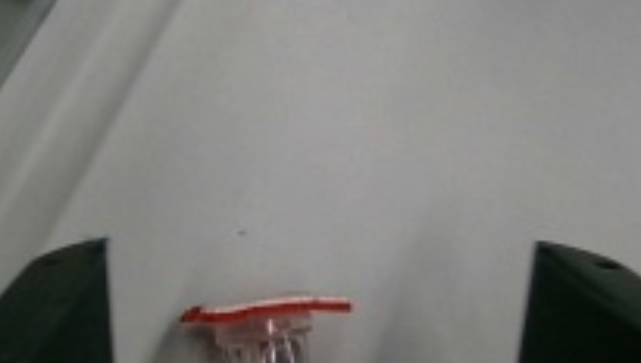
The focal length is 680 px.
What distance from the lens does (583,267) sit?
9.0 centimetres

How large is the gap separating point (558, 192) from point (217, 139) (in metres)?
0.071

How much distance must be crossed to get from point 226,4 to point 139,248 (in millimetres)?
60

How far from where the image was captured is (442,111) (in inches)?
5.91

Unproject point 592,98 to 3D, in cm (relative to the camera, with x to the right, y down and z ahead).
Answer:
(5.9, -1.8, 15.7)

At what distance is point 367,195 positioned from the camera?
139mm

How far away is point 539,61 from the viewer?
0.522 ft

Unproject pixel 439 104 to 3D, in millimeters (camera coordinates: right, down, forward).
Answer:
(25, -16, 150)

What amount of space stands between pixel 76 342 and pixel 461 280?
82mm

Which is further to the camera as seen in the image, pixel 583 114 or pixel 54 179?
pixel 583 114

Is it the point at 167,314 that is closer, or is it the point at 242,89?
the point at 167,314

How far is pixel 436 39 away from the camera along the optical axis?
0.158m

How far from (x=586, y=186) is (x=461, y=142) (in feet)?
0.090

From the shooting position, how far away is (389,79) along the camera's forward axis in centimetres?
15.1

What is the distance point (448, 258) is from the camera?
5.35 inches

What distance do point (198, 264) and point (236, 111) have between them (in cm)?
3.4

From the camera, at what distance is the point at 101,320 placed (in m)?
0.084

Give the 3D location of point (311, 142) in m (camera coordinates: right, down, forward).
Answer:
(-0.002, -0.008, 0.142)

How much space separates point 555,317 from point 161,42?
0.324ft

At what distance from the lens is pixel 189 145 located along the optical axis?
0.138 metres
